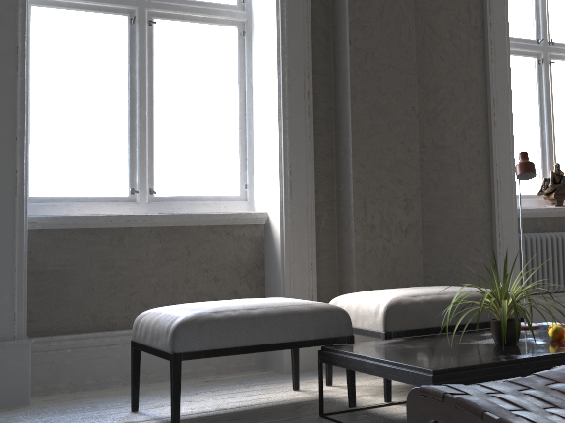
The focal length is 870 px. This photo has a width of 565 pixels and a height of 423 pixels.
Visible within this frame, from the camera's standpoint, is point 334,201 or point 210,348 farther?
point 334,201

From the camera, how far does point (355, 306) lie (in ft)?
13.9

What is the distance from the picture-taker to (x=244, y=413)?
390 centimetres

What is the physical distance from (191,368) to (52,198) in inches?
46.8

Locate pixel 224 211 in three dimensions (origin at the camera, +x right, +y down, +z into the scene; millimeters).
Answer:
(-337, -3, 5231)

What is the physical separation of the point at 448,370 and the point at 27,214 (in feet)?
8.65

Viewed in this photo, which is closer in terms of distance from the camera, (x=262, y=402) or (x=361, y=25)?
(x=262, y=402)

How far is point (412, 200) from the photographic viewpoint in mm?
5126

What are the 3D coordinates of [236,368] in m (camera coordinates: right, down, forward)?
(-0.25, 0.88, 5.05)

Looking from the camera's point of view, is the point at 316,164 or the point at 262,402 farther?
the point at 316,164

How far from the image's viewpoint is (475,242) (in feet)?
18.2

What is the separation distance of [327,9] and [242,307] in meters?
2.16

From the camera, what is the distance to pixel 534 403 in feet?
6.96

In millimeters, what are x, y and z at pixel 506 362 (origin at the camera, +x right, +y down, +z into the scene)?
(814, 552, 3143)

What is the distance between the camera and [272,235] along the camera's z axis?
5.06 metres

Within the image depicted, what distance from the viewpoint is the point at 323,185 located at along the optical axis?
5.10 m

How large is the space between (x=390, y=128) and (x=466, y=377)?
229 centimetres

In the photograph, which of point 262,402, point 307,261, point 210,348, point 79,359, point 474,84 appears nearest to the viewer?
point 210,348

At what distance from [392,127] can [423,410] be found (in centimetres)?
304

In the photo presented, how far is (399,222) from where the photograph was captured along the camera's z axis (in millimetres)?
5083

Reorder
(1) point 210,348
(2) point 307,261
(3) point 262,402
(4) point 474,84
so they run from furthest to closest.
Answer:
1. (4) point 474,84
2. (2) point 307,261
3. (3) point 262,402
4. (1) point 210,348

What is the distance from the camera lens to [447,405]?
2.13 m

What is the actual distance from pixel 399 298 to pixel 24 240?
6.02ft
